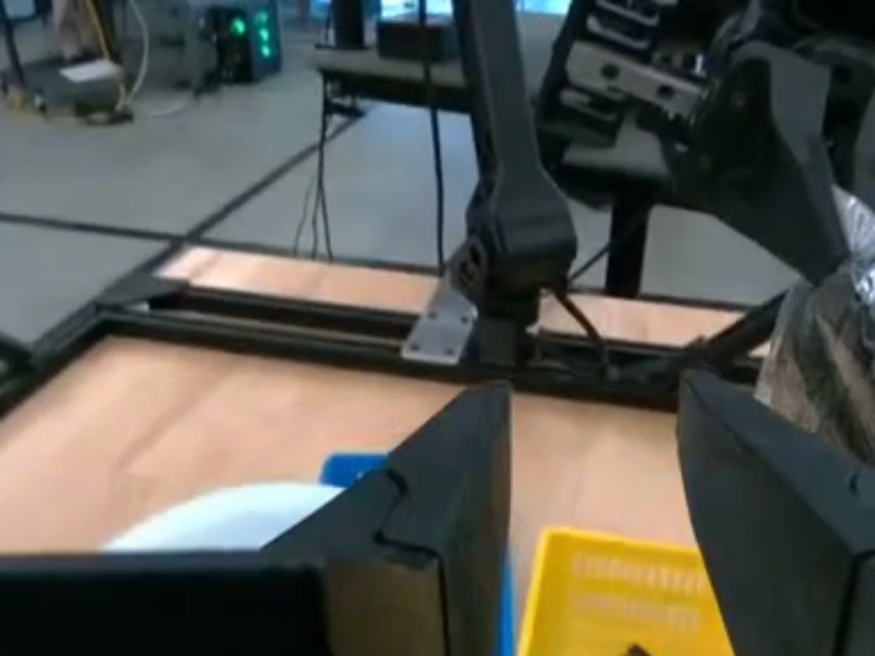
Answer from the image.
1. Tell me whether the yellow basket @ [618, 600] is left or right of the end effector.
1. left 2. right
2. right
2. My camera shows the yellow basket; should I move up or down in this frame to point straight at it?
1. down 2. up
1. down
